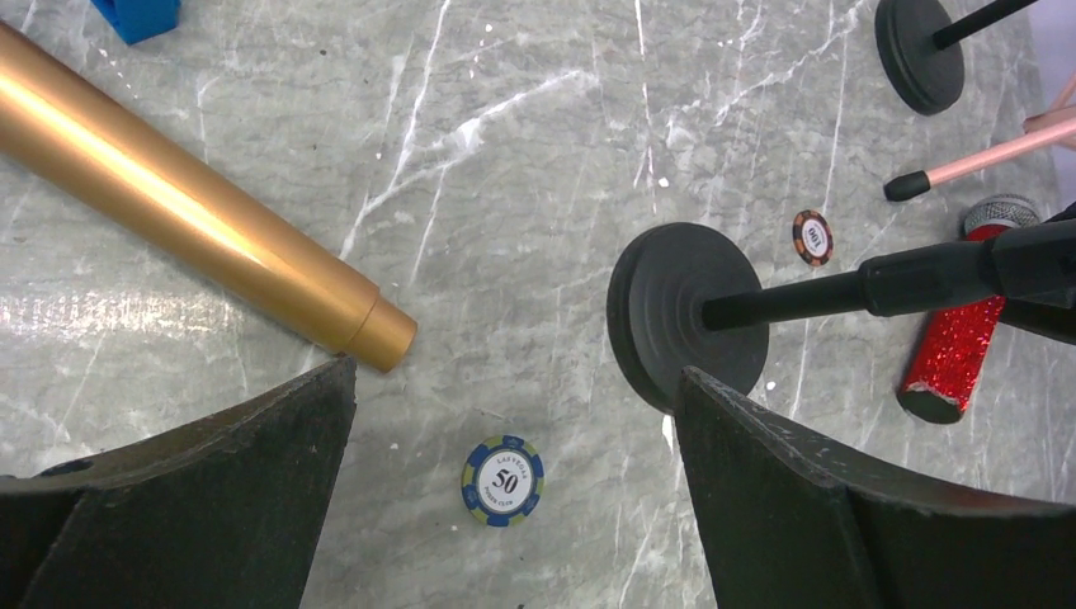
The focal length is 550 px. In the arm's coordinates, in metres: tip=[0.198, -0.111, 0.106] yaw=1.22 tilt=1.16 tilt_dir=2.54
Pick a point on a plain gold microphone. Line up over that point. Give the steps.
Plain gold microphone: at (72, 136)
Going straight down, the gripper lands at: (407, 387)
Offset right in the picture ~ -0.118 m
Offset up in the picture ~ 0.069 m
Picture right, in the arm's axes = (cos(yaw), sin(yaw)) = (cos(1.22), sin(1.22)) = (0.344, 0.939)
Picture up, in the arm's axes = (-sin(yaw), cos(yaw)) = (-0.939, 0.344)
Move = offset right * picture right + offset up * picture up = -0.118 * (0.344, 0.939) + 0.069 * (-0.939, 0.344) = (-0.105, -0.087) m
Target = tip + move = (0.198, -0.111) + (-0.105, -0.087) = (0.093, -0.198) m
Distance to move = sqrt((-0.105)**2 + (-0.087)**2) = 0.136 m
Lined up before moving (within 0.02 m)? 0.136 >= 0.02, so no
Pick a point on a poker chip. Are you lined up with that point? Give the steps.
Poker chip: at (503, 482)
Going straight down, the gripper lands at: (407, 387)
Offset right in the picture ~ 0.045 m
Offset up in the picture ~ -0.041 m
Picture right, in the arm's axes = (cos(yaw), sin(yaw)) = (cos(1.22), sin(1.22)) = (0.344, 0.939)
Picture up, in the arm's axes = (-sin(yaw), cos(yaw)) = (-0.939, 0.344)
Move = offset right * picture right + offset up * picture up = 0.045 * (0.344, 0.939) + (-0.041) * (-0.939, 0.344) = (0.054, 0.028) m
Target = tip + move = (0.198, -0.111) + (0.054, 0.028) = (0.252, -0.083) m
Distance to move = sqrt(0.054**2 + 0.028**2) = 0.061 m
Lined up (within 0.02 m)? 0.061 >= 0.02, so no
